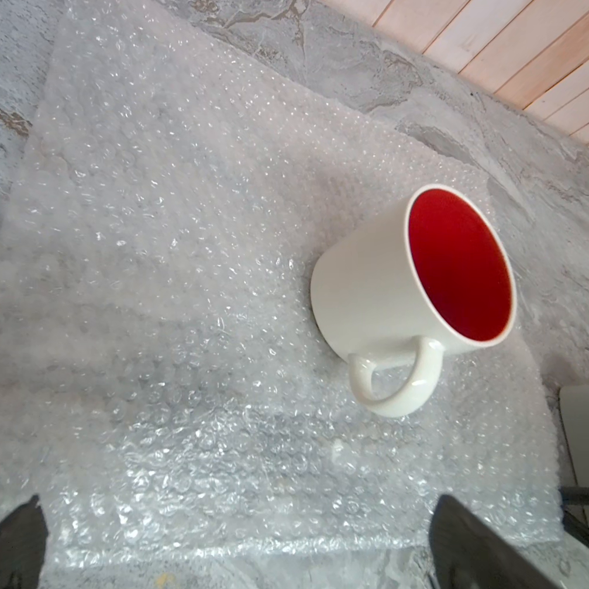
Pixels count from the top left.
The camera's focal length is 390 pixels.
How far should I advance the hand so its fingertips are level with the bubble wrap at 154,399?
8.8 centimeters
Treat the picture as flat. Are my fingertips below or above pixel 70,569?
above
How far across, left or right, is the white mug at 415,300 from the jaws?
right by 8.9 centimeters
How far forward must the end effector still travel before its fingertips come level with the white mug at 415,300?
11.1 centimeters
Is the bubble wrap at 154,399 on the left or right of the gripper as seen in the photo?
left
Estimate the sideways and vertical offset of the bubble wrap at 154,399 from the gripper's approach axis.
left by 4.1 centimeters, then down by 4.4 centimeters
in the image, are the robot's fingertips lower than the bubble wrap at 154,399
yes
